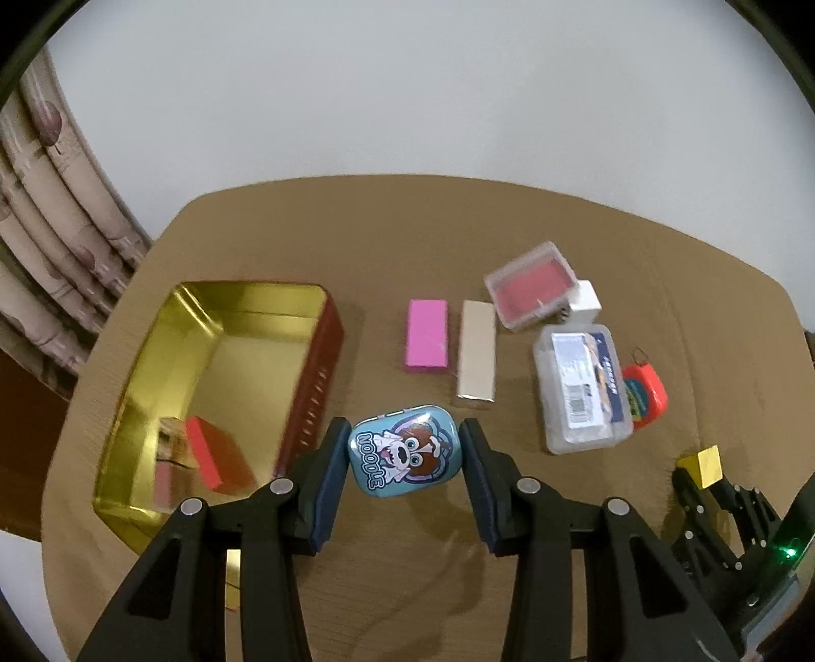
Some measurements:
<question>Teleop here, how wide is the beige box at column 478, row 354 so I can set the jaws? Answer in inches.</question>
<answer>Maybe 1.1 inches.</answer>
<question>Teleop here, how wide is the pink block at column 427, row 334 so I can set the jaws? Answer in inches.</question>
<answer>Maybe 1.3 inches.</answer>
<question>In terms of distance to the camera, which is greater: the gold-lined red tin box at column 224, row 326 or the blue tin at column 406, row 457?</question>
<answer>Probably the gold-lined red tin box.</answer>
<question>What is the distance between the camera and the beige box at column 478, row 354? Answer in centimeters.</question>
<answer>Around 22.8 centimeters.</answer>
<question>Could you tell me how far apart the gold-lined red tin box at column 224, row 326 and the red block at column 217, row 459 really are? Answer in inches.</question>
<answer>They're about 5.3 inches apart.</answer>
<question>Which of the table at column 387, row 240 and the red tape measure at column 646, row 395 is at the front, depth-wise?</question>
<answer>The red tape measure is nearer the lens.</answer>
